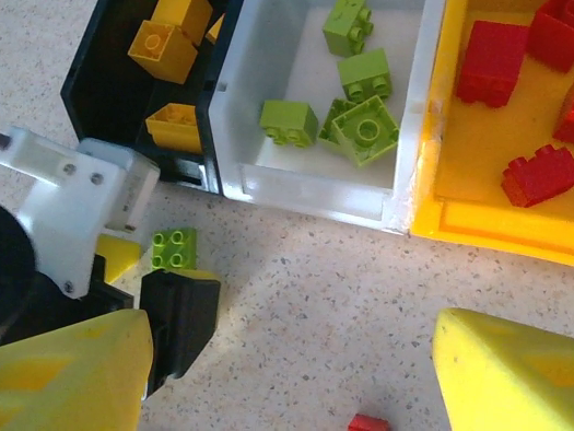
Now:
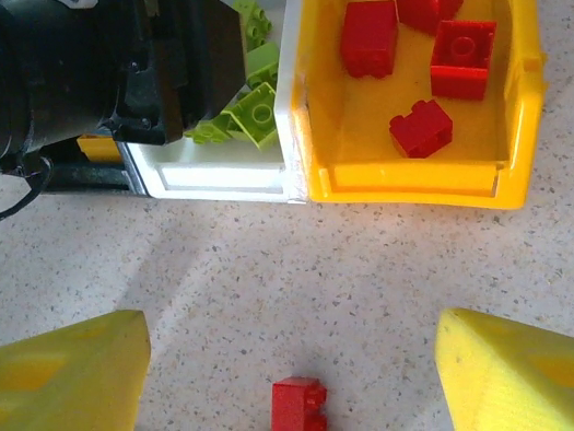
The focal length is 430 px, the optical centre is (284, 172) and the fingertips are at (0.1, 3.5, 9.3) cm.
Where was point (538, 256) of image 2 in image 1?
out of view
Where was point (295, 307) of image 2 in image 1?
[369, 340]
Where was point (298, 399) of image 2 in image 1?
out of view
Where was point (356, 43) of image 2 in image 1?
[481, 67]
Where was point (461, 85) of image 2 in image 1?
out of view
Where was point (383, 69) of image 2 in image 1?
[502, 100]
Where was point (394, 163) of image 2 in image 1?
[519, 212]
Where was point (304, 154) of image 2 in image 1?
[419, 186]
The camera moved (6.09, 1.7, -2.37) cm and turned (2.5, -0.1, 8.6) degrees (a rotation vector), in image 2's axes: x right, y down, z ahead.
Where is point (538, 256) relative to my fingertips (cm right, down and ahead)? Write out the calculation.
Match in image 1: out of view, so can't triangulate
Depth ≈ 24.1 cm
Right of the camera ≈ 14.4 cm
Down from the camera ≈ 4.8 cm
Offset = (right, down, depth) - fingertips = (14.4, 4.8, 24.1) - (0.1, 3.5, 9.3) = (14.3, 1.3, 14.8) cm
Is that point where the fingertips would close? no
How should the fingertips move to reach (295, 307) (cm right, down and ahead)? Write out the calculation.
Match in image 1: (369, 340)
Lens distortion: small
Corrected for the turn = (369, 340) rotated by (-2.5, 0.1, -8.6) degrees = (397, 347)
Shift in x = 397 - 295 = 102 px
Pixels from centre = 397 - 284 = 113 px
Depth = (focal length × move right - pixels from centre × move ahead) / shift = (430 × 6.09 - 113 × (-2.37)) / 102 = (2618.7 - (-267.81)) / 102 = 2886.51 / 102 = 28.3 cm
Right of the camera = (x - centre x) × depth / focal length = (295 - 284) × 28.3 / 430 = 0.7 cm
Down from the camera = (y - centre y) × depth / focal length = (307 - 172) × 28.3 / 430 = 8.9 cm
Offset = (right, down, depth) - fingertips = (0.7, 8.9, 28.3) - (0.1, 3.5, 9.3) = (0.6, 5.4, 19.0) cm
Is that point where the fingertips would close? no
